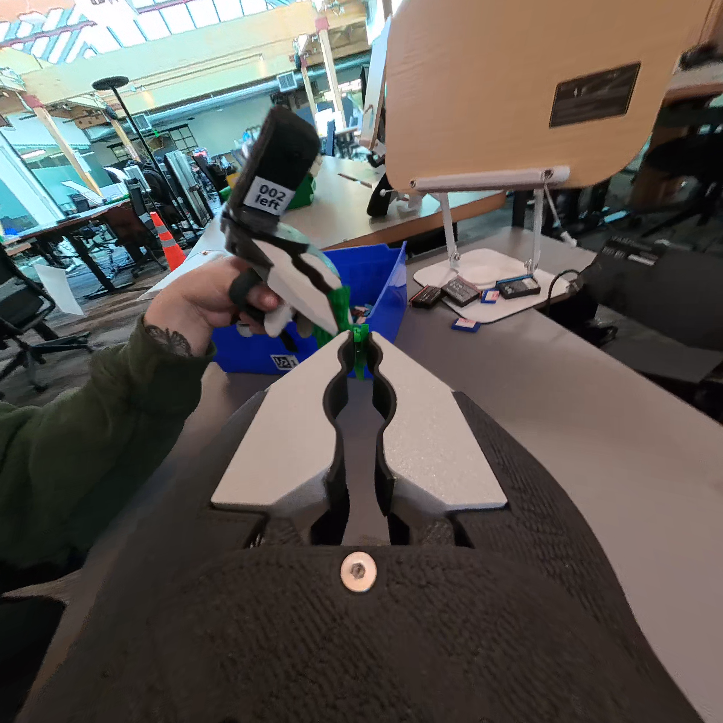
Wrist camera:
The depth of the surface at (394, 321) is 0.430 m.
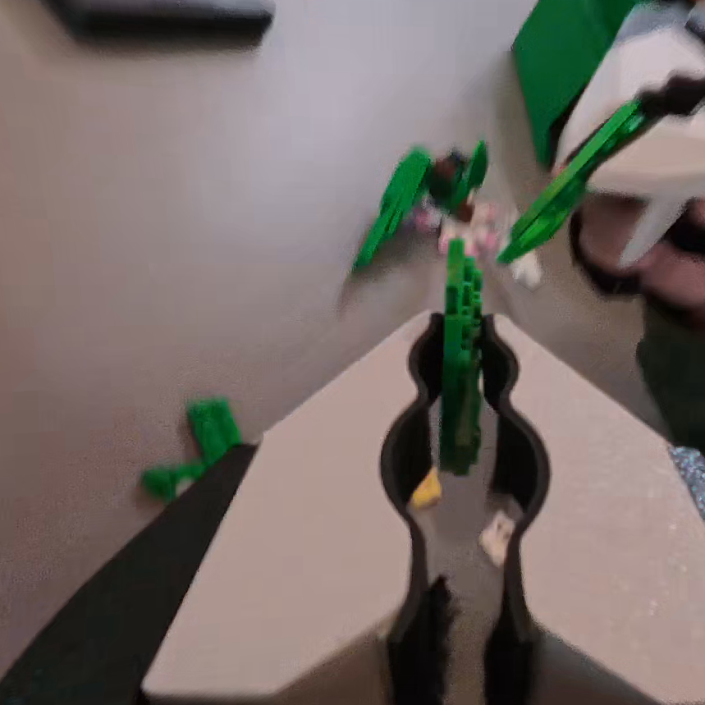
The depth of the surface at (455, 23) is 0.622 m.
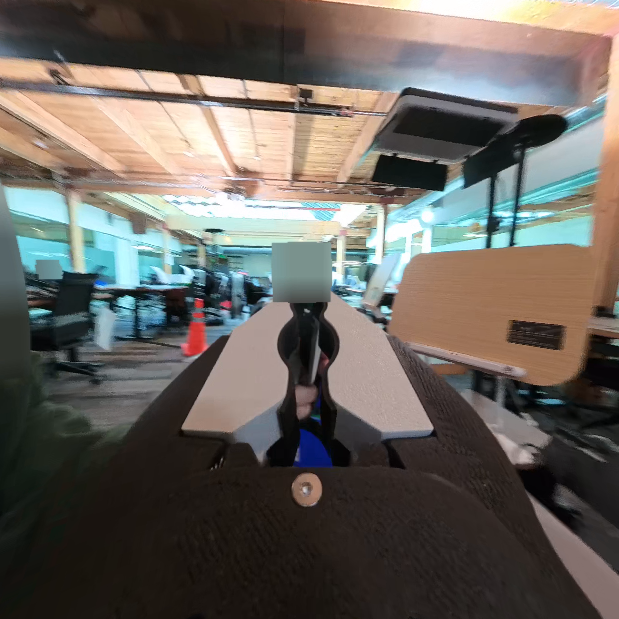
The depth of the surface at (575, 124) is 2.663 m.
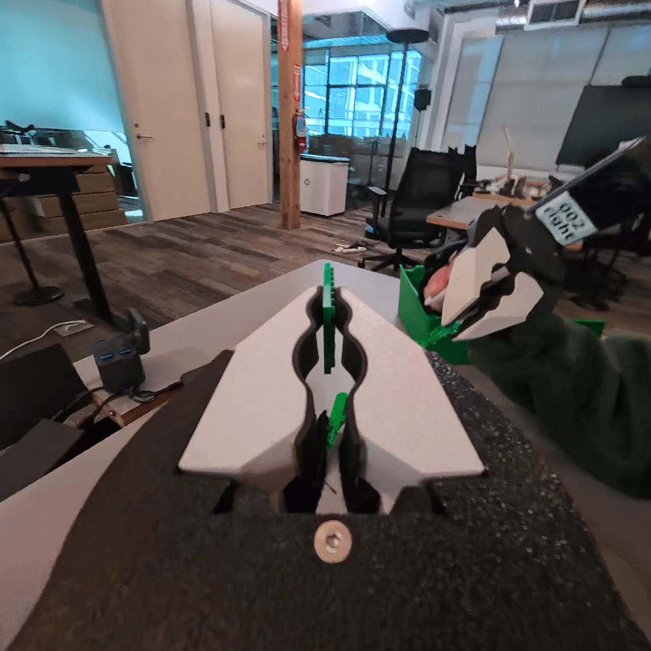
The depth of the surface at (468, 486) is 0.061 m.
